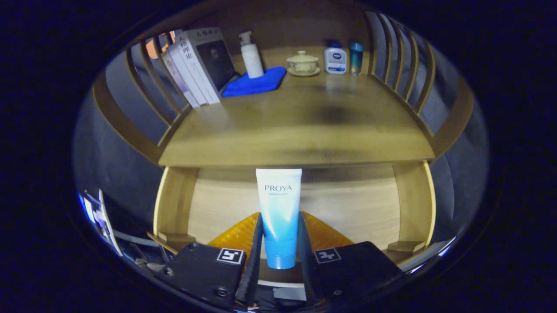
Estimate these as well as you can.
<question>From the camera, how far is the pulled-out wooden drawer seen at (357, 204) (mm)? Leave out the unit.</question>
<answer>225</answer>
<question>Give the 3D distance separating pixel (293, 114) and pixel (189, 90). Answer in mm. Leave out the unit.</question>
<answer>267</answer>
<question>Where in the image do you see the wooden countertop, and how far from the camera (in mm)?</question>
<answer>(300, 130), 203 mm</answer>
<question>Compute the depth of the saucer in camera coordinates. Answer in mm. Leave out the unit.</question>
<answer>297</answer>
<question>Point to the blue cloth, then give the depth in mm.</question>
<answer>(256, 82), 289 mm</answer>
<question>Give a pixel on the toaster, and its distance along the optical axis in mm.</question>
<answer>Toaster not found</answer>
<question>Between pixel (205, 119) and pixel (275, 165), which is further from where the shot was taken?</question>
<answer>pixel (205, 119)</answer>
